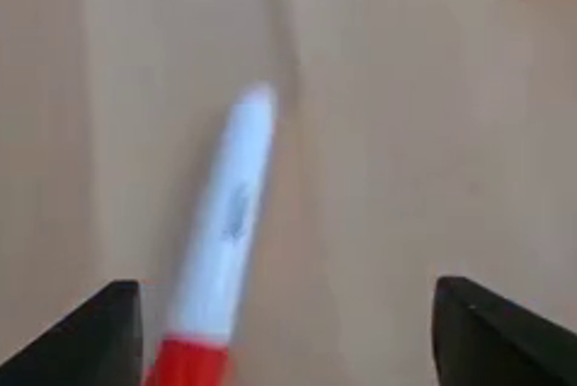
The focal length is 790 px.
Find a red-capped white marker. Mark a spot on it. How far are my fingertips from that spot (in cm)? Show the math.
Where the fingertips would meet: pixel (302, 323), depth ≈ 10.9 cm
Red-capped white marker: pixel (202, 314), depth ≈ 15.1 cm
Forward = object depth - fingertip depth = 15.1 - 10.9 = 4.2 cm
Right of the fingertips ≈ -1.5 cm
Down from the fingertips ≈ 0.5 cm
Straight-line distance = √(forward² + right² + down²) = √(4.2² + (-1.5)² + 0.5²) = 4.5 cm
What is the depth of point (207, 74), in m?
0.171
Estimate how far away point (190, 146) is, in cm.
16.7
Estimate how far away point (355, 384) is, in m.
0.145
